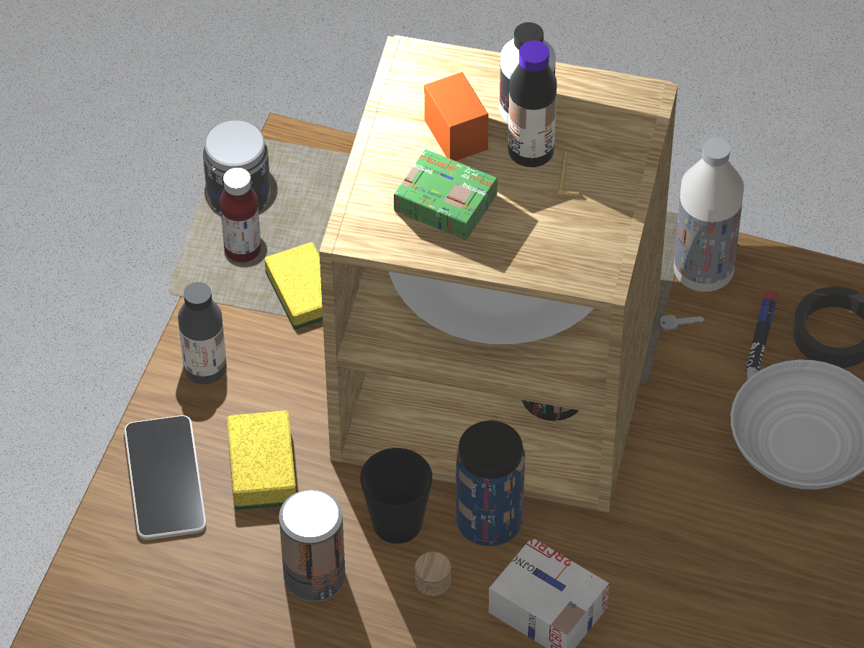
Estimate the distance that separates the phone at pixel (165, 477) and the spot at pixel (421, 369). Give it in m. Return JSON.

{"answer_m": 0.3}

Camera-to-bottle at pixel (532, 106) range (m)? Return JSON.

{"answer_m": 3.1}

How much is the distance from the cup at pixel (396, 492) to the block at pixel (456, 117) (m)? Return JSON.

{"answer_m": 0.5}

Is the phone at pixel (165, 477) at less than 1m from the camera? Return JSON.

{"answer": false}

